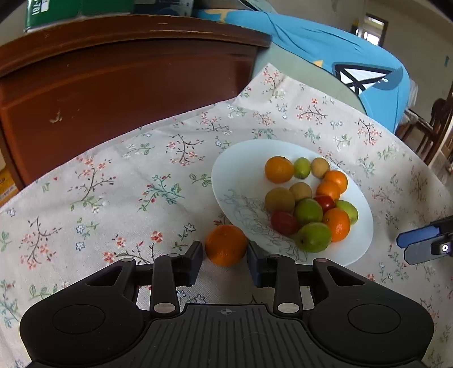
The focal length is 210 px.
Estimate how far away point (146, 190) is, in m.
0.205
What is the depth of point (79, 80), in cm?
15.3
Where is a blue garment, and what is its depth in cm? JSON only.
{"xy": [353, 59], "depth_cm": 27.0}
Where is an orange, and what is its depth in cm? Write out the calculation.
Position in the image: (225, 247)
Opposite edges: (211, 260), (241, 230)
Apparent span = sqrt((241 - 211)^2 + (260 - 230)^2) = 42 px
Actual span: about 3.2 cm
Distance from the camera = focal length * actual span / apparent span = 210 * 3.2 / 42 = 16.0 cm
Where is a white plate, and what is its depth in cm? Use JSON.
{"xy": [241, 185], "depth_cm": 22.9}
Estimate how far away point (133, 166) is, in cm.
22.3
